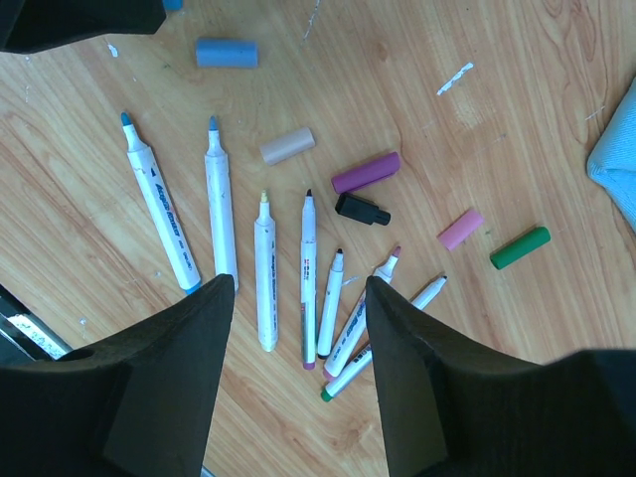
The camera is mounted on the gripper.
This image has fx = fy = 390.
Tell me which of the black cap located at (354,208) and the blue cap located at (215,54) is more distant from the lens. The black cap.
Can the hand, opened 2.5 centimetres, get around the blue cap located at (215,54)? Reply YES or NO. YES.
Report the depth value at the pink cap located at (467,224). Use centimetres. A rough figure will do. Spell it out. Twenty-six centimetres.
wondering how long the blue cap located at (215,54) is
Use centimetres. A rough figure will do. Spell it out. Three centimetres.
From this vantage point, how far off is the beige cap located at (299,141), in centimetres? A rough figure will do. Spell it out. Twenty-two centimetres.
